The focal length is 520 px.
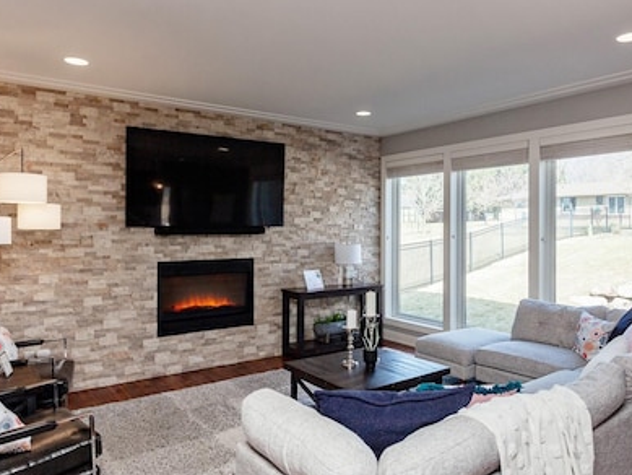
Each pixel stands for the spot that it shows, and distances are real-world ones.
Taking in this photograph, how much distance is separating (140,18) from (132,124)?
2090mm

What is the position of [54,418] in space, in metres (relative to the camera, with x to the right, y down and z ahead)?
(-1.38, 0.97, 2.85)

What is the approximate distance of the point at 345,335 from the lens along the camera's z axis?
6.10 metres

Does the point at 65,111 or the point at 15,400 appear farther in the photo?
the point at 65,111

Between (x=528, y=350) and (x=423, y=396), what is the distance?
2.56 metres

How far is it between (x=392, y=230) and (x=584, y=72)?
331 centimetres

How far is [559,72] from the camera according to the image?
3952 mm

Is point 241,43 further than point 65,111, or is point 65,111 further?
point 65,111

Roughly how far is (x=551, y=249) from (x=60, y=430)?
4.24m

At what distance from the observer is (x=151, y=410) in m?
4.23

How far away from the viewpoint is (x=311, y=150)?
6273mm

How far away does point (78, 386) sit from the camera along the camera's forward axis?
192 inches

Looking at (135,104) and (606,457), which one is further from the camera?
(135,104)

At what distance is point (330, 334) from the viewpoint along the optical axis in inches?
236

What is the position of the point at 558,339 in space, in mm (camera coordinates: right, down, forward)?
(2037, 854, 4126)

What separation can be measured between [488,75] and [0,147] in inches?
160

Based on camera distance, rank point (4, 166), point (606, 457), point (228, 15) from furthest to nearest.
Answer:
1. point (4, 166)
2. point (228, 15)
3. point (606, 457)

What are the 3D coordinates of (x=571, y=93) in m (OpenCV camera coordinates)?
(2.28, -1.28, 4.47)

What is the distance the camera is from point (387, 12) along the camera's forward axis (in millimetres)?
2993

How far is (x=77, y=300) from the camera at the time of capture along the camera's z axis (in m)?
4.87

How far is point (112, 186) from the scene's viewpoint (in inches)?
199

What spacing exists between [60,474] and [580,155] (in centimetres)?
452

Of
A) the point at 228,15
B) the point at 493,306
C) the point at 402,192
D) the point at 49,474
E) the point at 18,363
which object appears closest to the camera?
the point at 49,474
